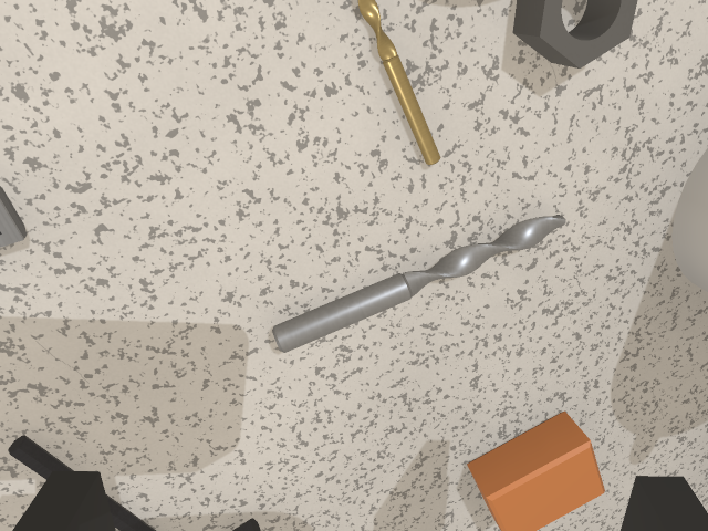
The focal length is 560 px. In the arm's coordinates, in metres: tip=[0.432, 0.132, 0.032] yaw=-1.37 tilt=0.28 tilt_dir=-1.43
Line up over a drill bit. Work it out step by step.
Drill bit: at (406, 284)
Where the gripper would land: (313, 348)
Error right in the image ≈ 0.026 m
Error up in the image ≈ 0.023 m
Image right, in the arm's axes = (cos(yaw), sin(yaw)) = (cos(-1.37), sin(-1.37)) = (0.199, -0.980)
Image up, in the arm's axes = (-sin(yaw), cos(yaw)) = (0.980, 0.199)
Move = error right × image right + error up × image up = 0.026 × (0.199, -0.980) + 0.023 × (0.980, 0.199) = (0.028, -0.021) m
Target = tip + move = (0.432, 0.132) + (0.028, -0.021) = (0.460, 0.111) m
Distance to move = √(0.028² + (-0.021)²) = 0.035 m
Lined up before moving (within 0.02 m)? 0.035 ≥ 0.02, so no
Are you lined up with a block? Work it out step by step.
Block: at (539, 475)
Where the gripper would land: (313, 348)
Error right in the image ≈ 0.076 m
Error up in the image ≈ -0.055 m
Image right, in the arm's axes = (cos(yaw), sin(yaw)) = (cos(-1.37), sin(-1.37)) = (0.199, -0.980)
Image up, in the arm's axes = (-sin(yaw), cos(yaw)) = (0.980, 0.199)
Move = error right × image right + error up × image up = 0.076 × (0.199, -0.980) + (-0.055) × (0.980, 0.199) = (-0.039, -0.085) m
Target = tip + move = (0.432, 0.132) + (-0.039, -0.085) = (0.393, 0.047) m
Distance to move = √((-0.039)² + (-0.085)²) = 0.094 m
Lined up (within 0.02 m)? 0.094 ≥ 0.02, so no
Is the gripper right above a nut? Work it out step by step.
Nut: at (590, 31)
Where the gripper would land: (313, 348)
Error right in the image ≈ 0.074 m
Error up in the image ≈ 0.091 m
Image right, in the arm's axes = (cos(yaw), sin(yaw)) = (cos(-1.37), sin(-1.37)) = (0.199, -0.980)
Image up, in the arm's axes = (-sin(yaw), cos(yaw)) = (0.980, 0.199)
Move = error right × image right + error up × image up = 0.074 × (0.199, -0.980) + 0.091 × (0.980, 0.199) = (0.104, -0.054) m
Target = tip + move = (0.432, 0.132) + (0.104, -0.054) = (0.536, 0.078) m
Distance to move = √(0.104² + (-0.054)²) = 0.117 m
Lined up (within 0.02 m)? 0.117 ≥ 0.02, so no
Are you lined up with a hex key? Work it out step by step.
Hex key: at (50, 462)
Where the gripper would land: (313, 348)
Error right in the image ≈ -0.079 m
Error up in the image ≈ -0.023 m
Image right, in the arm's axes = (cos(yaw), sin(yaw)) = (cos(-1.37), sin(-1.37)) = (0.199, -0.980)
Image up, in the arm's axes = (-sin(yaw), cos(yaw)) = (0.980, 0.199)
Move = error right × image right + error up × image up = -0.079 × (0.199, -0.980) + (-0.023) × (0.980, 0.199) = (-0.038, 0.073) m
Target = tip + move = (0.432, 0.132) + (-0.038, 0.073) = (0.394, 0.205) m
Distance to move = √((-0.038)² + 0.073²) = 0.082 m
Lined up (within 0.02 m)? 0.082 ≥ 0.02, so no
